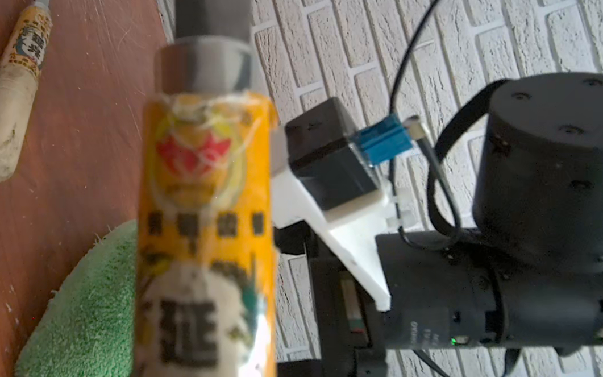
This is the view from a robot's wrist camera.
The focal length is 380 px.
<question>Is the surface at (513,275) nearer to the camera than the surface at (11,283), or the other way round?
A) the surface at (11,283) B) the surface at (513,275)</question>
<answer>A</answer>
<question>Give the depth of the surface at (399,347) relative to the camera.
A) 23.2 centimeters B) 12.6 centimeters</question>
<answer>A</answer>
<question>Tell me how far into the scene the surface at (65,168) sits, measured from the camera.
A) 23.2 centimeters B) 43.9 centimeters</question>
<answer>A</answer>
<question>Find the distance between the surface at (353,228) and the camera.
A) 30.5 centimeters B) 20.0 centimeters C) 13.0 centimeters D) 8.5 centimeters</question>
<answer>B</answer>
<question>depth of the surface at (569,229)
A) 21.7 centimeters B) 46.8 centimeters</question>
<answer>A</answer>
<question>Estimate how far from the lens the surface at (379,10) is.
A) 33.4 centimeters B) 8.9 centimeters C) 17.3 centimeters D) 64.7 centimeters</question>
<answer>D</answer>
